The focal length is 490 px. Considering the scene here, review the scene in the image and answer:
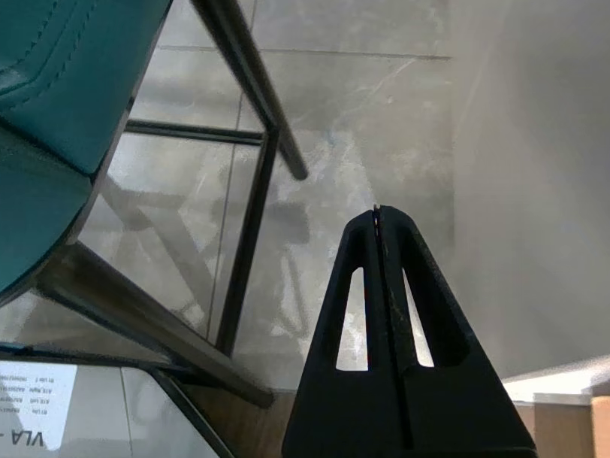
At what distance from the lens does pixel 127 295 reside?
0.349 metres

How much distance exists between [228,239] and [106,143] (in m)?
0.586

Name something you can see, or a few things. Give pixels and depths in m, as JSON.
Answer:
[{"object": "pale panel", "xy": [608, 156], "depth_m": 0.253}]

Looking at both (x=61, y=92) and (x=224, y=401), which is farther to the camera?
(x=224, y=401)

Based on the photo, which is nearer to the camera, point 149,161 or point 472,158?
point 472,158

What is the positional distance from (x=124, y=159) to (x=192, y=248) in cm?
22.1

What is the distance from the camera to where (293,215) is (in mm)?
819

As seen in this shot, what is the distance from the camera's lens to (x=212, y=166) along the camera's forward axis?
865 mm

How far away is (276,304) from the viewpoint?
765 millimetres

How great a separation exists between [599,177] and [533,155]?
0.114 metres

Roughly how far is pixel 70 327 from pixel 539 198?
71.6 cm

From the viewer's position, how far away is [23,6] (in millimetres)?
178

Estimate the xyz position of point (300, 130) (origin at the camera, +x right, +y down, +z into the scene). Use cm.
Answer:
(-0.8, -17.7, 87.7)

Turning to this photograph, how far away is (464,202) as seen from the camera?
63.5 centimetres

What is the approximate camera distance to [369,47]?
3.055 ft

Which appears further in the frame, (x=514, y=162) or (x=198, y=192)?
(x=198, y=192)

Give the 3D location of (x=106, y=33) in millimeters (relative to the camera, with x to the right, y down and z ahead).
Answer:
(-83, -82, 209)

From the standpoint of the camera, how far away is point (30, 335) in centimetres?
77.8
